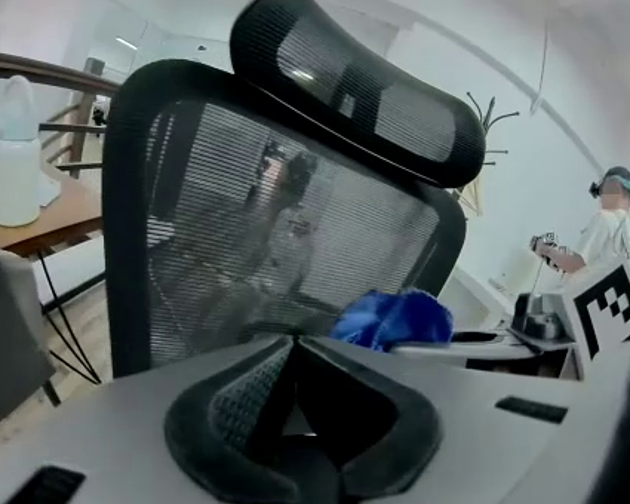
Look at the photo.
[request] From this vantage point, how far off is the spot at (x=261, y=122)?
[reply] about 0.208 metres
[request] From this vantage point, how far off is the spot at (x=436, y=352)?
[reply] about 0.140 metres
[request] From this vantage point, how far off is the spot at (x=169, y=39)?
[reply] about 2.286 metres
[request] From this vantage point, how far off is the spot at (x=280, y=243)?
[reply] about 0.266 metres
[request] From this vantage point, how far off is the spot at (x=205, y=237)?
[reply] about 0.217 metres
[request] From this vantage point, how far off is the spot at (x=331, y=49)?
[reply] about 0.202 metres
